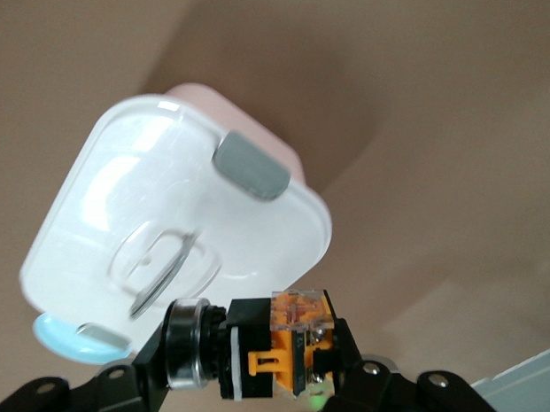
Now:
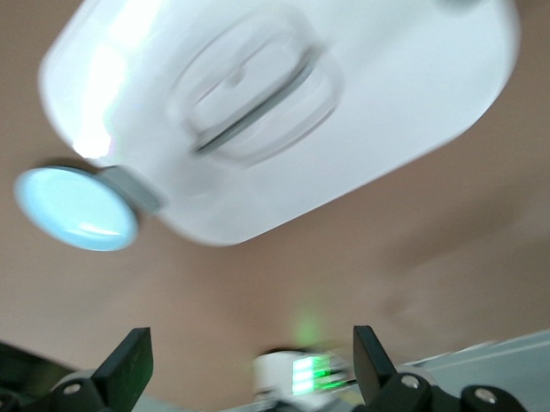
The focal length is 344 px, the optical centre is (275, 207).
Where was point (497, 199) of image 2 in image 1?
[424, 260]
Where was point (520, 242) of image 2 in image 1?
[463, 288]
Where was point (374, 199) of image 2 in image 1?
[321, 281]
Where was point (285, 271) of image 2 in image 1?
hidden
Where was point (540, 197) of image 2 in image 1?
[459, 251]
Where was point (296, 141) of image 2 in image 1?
[205, 287]
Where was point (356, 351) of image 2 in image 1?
on the gripper
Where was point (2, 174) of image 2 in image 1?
[18, 319]
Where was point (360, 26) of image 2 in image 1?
[213, 219]
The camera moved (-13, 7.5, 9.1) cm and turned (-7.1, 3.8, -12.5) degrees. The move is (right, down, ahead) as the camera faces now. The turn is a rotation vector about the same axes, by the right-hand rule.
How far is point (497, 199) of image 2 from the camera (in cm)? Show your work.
Match in image 1: (424, 260)
Lens distortion: small
With the camera's turn undone = (424, 260) rotated by (7.1, -3.8, 12.5) degrees = (386, 244)
Parallax in x = 386 − 497 = -111 px
Pixels from centre = 386 − 275 = 111 px
Depth = (focal length × move right − pixels from centre × move ahead) / parallax = (344 × (-13) − 111 × 9.1) / (-111) = (-4472 − 1010.1) / (-111) = -5482.1 / (-111) = 49.4 cm
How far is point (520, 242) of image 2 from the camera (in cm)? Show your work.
Match in image 1: (463, 288)
Lens distortion: small
With the camera's turn undone = (463, 288) rotated by (7.1, -3.8, 12.5) degrees = (414, 276)
Parallax in x = 414 − 520 = -106 px
Pixels from centre = 414 − 275 = 139 px
Depth = (focal length × move right − pixels from centre × move ahead) / parallax = (344 × (-13) − 139 × 9.1) / (-106) = (-4472 − 1264.9) / (-106) = -5736.9 / (-106) = 54.1 cm
